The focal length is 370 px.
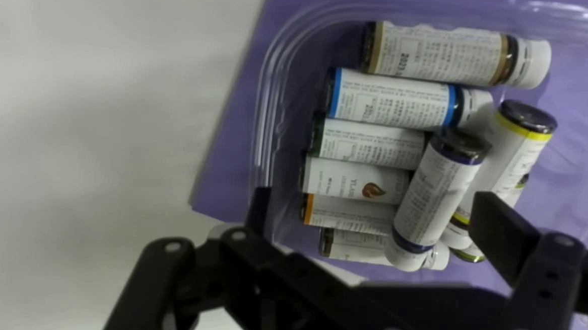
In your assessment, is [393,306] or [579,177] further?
[579,177]

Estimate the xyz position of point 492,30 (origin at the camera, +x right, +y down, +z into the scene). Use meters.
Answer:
(0.092, -0.063, 0.169)

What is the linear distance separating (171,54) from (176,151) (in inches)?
2.40

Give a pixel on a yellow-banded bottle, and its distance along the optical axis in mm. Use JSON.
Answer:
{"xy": [506, 159], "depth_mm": 158}

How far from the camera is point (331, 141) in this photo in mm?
181

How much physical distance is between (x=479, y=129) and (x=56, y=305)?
1.219 feet

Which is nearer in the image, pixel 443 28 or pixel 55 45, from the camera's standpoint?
pixel 443 28

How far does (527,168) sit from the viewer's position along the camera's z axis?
0.161 metres

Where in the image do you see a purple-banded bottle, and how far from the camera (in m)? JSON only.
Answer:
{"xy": [436, 194], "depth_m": 0.166}

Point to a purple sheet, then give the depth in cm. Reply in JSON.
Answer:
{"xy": [226, 179], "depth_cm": 23.8}

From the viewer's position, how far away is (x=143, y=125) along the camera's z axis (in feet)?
0.732

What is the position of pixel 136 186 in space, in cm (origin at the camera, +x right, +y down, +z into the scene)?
(-10.5, 1.4, 25.1)

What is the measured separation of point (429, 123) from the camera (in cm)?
17.1

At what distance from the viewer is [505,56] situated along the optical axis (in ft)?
0.500

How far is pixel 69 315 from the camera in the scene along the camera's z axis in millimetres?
346

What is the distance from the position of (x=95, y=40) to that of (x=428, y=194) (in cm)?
18.6

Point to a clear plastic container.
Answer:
(269, 129)

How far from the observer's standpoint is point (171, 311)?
3.41 inches

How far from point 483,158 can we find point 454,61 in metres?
0.044

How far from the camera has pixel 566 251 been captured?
4.25 inches

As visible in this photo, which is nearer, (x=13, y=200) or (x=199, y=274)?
(x=199, y=274)
